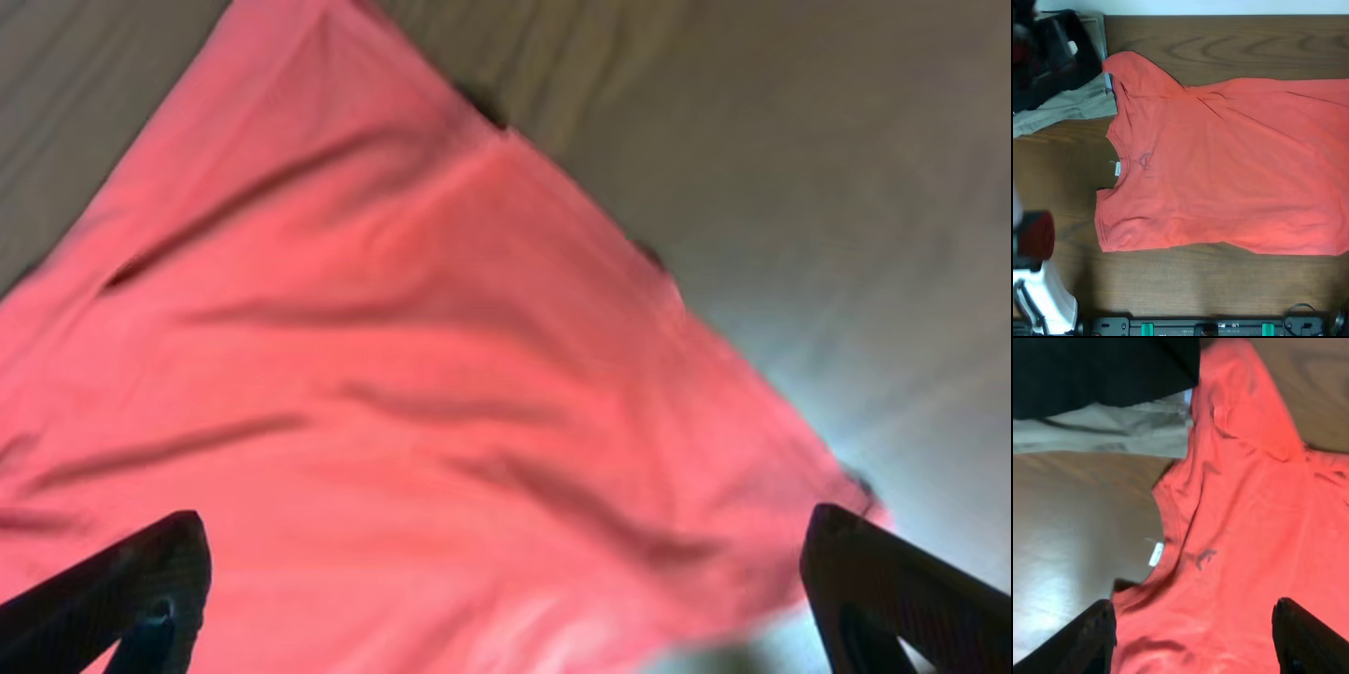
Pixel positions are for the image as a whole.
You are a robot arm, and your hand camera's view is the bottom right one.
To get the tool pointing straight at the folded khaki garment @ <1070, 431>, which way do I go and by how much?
128 millimetres left, 4 millimetres up
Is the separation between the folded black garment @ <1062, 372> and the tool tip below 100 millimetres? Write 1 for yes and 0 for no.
0
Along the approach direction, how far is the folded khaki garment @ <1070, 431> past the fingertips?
~242 millimetres
